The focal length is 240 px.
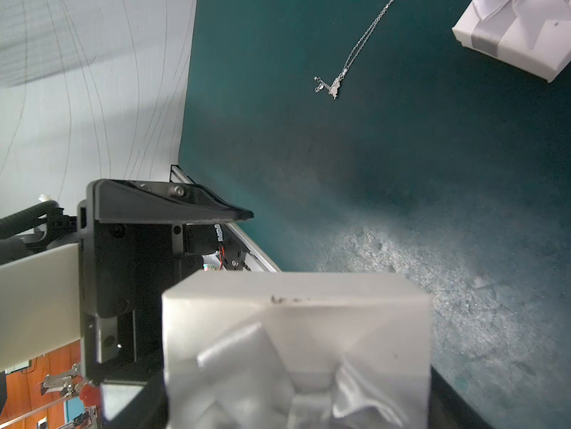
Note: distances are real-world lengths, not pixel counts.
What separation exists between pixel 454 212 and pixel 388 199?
6.1 centimetres

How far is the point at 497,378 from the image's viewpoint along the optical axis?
19.9cm

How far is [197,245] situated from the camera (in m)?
0.17

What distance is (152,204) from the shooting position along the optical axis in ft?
0.44

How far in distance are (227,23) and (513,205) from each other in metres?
0.53

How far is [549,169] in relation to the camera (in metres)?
0.17

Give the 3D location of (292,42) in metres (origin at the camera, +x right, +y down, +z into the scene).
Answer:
(0.010, -0.235, 0.346)

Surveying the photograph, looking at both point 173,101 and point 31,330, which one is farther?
point 173,101

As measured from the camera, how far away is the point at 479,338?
0.675ft

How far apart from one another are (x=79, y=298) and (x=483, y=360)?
303mm

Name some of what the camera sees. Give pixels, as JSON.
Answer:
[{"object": "white lift-off lid jewelry box", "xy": [294, 327]}]

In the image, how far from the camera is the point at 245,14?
426mm

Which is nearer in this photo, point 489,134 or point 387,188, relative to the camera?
point 489,134

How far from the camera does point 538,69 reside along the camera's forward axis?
15.6 cm

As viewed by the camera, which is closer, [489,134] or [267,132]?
[489,134]

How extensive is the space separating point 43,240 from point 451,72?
0.34 metres

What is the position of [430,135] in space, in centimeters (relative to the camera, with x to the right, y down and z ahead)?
(13.9, -7.1, 22.5)

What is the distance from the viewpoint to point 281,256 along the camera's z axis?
15.05 inches
